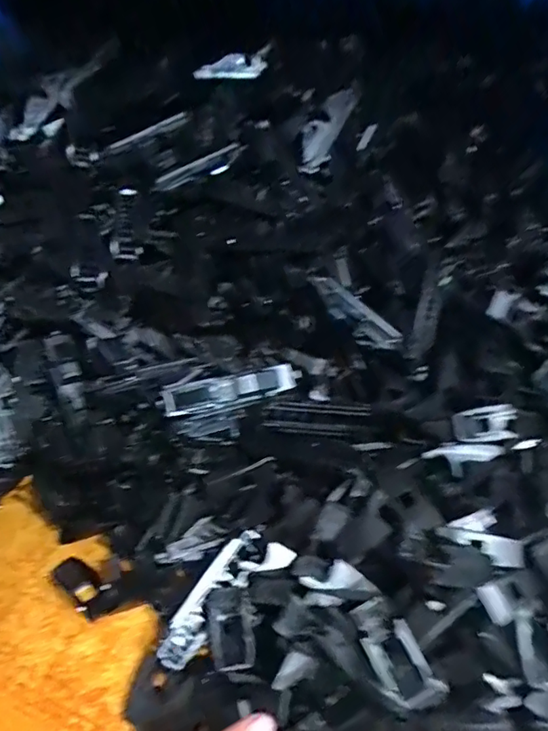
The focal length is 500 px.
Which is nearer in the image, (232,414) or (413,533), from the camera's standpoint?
(413,533)

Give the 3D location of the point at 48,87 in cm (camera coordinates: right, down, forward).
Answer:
(-20.5, -25.2, 45.7)

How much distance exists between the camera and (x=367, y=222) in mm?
355

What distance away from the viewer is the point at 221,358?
0.316 m

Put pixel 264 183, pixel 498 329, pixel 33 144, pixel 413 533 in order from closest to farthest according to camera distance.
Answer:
pixel 413 533, pixel 498 329, pixel 264 183, pixel 33 144

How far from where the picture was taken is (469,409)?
0.282 metres

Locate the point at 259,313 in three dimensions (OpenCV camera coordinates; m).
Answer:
(-0.009, -0.033, 0.321)

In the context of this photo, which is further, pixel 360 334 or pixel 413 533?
pixel 360 334

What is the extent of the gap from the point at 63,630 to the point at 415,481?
0.683 feet

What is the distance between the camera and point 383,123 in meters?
0.367

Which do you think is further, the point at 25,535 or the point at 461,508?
the point at 25,535

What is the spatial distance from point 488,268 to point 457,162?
8.4 centimetres

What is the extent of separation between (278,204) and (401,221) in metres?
0.087

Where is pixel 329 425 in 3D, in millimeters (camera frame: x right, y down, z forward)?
(32, 35, 294)

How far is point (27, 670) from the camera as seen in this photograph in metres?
0.260

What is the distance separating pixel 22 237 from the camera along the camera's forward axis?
364mm

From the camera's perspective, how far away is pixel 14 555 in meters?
0.307

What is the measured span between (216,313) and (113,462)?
114 mm

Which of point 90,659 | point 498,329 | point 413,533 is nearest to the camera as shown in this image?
point 413,533

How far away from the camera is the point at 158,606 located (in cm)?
28.3

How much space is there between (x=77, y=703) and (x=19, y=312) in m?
0.247

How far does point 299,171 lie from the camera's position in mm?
359

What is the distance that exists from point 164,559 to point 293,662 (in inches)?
3.83
